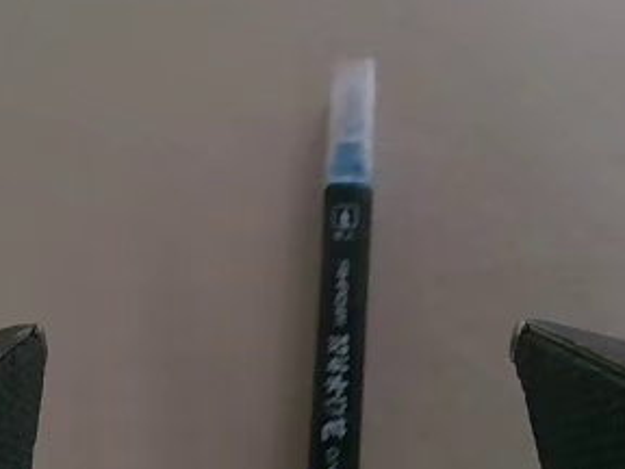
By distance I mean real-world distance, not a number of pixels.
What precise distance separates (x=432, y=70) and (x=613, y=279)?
0.193 feet

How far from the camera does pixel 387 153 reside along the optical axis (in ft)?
0.602

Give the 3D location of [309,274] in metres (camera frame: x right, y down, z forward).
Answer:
(-0.001, 0.008, 0.171)

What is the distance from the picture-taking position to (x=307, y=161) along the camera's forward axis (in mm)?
183

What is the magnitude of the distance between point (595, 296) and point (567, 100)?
0.146 feet

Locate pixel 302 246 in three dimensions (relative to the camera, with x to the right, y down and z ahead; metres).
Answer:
(-0.002, 0.002, 0.174)

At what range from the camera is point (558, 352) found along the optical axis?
0.094m

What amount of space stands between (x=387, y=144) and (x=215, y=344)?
5.6 centimetres

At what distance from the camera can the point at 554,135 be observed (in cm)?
18.3

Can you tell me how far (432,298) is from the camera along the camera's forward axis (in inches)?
6.58

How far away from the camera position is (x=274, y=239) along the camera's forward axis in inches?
6.90

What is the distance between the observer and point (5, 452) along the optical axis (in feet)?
0.263

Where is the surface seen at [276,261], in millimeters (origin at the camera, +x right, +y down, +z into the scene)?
(-7, 5, 173)

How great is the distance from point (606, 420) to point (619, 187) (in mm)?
103

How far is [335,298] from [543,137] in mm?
56

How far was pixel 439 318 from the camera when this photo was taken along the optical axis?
0.165m

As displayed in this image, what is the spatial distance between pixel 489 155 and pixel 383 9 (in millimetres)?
45

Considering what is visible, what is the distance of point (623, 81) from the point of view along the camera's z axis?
0.620ft
